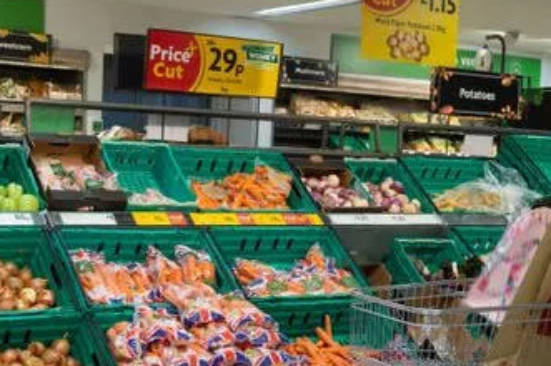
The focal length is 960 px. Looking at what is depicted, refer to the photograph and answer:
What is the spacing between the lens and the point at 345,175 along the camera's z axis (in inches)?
196

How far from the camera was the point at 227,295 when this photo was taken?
3.82 m

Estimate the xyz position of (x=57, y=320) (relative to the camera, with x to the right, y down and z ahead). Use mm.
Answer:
(-790, 499, 3481)

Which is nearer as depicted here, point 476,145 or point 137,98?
point 476,145

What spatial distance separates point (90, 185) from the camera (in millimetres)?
4135

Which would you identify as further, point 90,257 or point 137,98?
point 137,98

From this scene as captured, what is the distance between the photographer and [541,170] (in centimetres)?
563

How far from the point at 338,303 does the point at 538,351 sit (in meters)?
1.36

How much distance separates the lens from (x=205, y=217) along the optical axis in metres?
4.13

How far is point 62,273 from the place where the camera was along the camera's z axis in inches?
144

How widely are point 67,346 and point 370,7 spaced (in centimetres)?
616

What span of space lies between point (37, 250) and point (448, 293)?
1673 mm

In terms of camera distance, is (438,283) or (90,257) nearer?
(438,283)

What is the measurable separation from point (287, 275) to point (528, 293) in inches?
61.4

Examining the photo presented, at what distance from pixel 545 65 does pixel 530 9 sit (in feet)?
20.0

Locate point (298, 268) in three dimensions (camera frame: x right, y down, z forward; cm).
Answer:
(10, 38, 422)

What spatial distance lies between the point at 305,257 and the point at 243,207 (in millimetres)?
362

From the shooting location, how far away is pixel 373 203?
15.5 feet

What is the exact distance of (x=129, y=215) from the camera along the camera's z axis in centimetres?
395

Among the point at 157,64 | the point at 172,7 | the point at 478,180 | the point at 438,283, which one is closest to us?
the point at 438,283

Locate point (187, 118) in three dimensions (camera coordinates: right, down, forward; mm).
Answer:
(-1279, -923, 14063)

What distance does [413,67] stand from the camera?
16.6m

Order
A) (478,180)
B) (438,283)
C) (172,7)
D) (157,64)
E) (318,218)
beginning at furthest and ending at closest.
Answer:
(172,7) > (157,64) > (478,180) > (318,218) > (438,283)
